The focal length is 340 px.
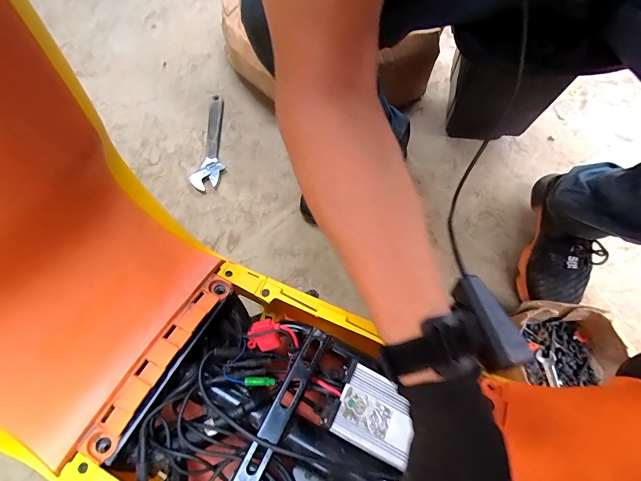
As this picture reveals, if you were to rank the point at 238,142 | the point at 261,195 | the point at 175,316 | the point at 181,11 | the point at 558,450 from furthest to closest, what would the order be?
the point at 181,11
the point at 238,142
the point at 261,195
the point at 175,316
the point at 558,450

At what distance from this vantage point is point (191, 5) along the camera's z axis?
1103mm

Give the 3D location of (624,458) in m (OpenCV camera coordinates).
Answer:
(0.200, 0.144, 0.222)

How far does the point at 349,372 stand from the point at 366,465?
0.086 m

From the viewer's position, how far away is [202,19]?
1.065 meters

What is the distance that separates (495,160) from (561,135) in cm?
17.9

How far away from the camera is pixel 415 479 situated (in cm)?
22.0

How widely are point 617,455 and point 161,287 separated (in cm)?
38.8

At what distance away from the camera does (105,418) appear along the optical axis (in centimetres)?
30.0

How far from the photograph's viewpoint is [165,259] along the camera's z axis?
1.115 feet

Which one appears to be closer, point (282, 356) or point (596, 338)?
point (282, 356)

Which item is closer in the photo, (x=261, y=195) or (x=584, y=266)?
(x=584, y=266)

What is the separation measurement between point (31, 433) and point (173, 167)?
0.632 metres

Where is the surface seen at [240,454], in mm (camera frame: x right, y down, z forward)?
(-75, 202, 318)

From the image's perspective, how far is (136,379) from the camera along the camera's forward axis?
314mm

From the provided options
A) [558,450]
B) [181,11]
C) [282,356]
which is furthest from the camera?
[181,11]

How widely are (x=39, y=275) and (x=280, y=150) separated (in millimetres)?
603

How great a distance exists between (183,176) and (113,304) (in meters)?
0.544

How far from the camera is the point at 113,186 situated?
0.277m

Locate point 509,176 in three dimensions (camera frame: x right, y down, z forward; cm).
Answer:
(41.4, -14.0, 73.4)

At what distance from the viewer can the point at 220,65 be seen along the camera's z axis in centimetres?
92.9

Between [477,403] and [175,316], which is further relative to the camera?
[175,316]

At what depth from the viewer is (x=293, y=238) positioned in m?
0.686
